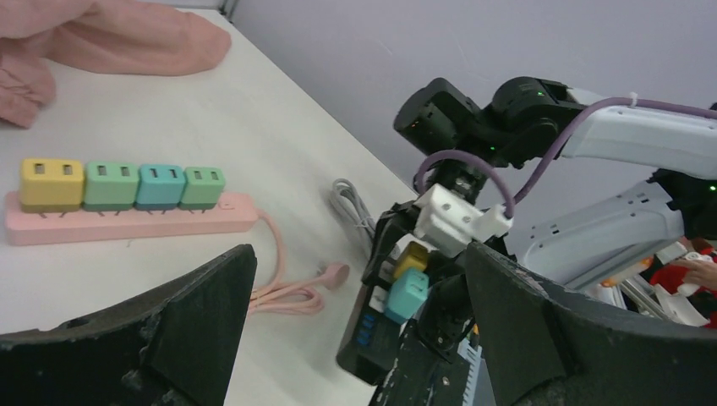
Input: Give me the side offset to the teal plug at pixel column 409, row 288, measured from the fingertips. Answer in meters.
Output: 0.048 meters to the right, more or less.
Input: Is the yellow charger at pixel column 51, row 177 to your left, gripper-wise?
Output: yes
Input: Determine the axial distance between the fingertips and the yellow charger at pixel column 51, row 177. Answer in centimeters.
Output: 12.7 centimeters forward.
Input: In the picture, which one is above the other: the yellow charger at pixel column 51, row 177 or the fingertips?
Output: In the picture, the yellow charger at pixel column 51, row 177 is above the fingertips.
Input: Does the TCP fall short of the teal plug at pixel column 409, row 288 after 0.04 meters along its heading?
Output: yes
